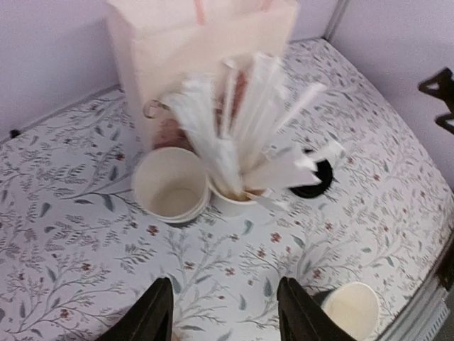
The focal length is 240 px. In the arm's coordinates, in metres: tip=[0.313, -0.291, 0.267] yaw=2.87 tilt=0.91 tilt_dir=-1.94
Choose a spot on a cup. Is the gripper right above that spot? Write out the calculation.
Cup: pixel (352, 305)
Where the gripper would land: (202, 280)
Gap right in the picture ≈ 0.207 m
Gap up in the picture ≈ -0.051 m
Picture right, in the arm's axes = (cos(yaw), sin(yaw)) = (cos(2.87), sin(2.87)) = (-0.963, 0.268)
Picture up, in the arm's axes = (-sin(yaw), cos(yaw)) = (-0.268, -0.963)
Move = gap right × picture right + gap up × picture up = 0.207 × (-0.963, 0.268) + (-0.051) × (-0.268, -0.963) = (-0.186, 0.105) m
New position = tip + move = (0.313, -0.291) + (-0.186, 0.105) = (0.127, -0.186) m
Length of the move = √((-0.186)² + 0.105²) = 0.214 m
Lined up (within 0.02 m)? 0.214 ≥ 0.02, so no
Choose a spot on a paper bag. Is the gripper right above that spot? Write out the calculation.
Paper bag: pixel (164, 39)
Where the gripper would land: (202, 280)
Gap right in the picture ≈ -0.050 m
Gap up in the picture ≈ 0.181 m
Picture right, in the arm's axes = (cos(yaw), sin(yaw)) = (cos(2.87), sin(2.87)) = (-0.963, 0.268)
Picture up, in the arm's axes = (-sin(yaw), cos(yaw)) = (-0.268, -0.963)
Move = gap right × picture right + gap up × picture up = -0.050 × (-0.963, 0.268) + 0.181 × (-0.268, -0.963) = (0.000, -0.188) m
New position = tip + move = (0.313, -0.291) + (0.000, -0.188) = (0.313, -0.479) m
Length of the move = √(0.000² + (-0.188)²) = 0.188 m
Lined up (within 0.02 m)? 0.188 ≥ 0.02, so no
